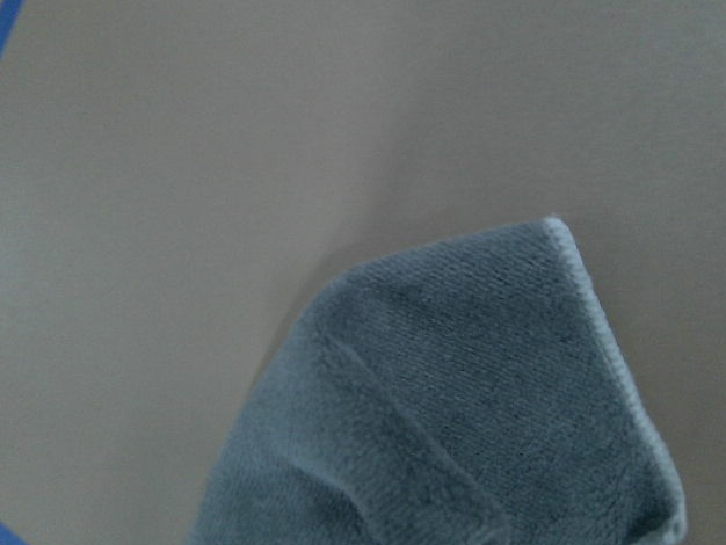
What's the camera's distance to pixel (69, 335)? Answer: about 21.8 cm
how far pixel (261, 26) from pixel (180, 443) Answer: about 15.9 cm
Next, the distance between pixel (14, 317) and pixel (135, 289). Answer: about 6.0 cm
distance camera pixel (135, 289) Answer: about 20.9 cm
